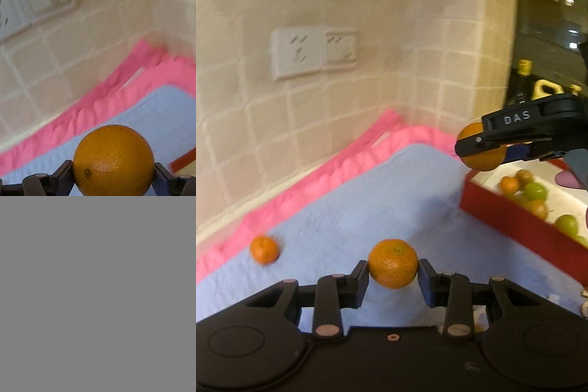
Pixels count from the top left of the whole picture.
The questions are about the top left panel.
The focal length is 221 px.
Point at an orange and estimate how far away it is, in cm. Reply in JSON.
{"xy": [113, 165], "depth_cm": 11.3}
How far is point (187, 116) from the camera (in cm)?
33.7
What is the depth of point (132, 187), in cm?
11.4
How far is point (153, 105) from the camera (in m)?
0.387
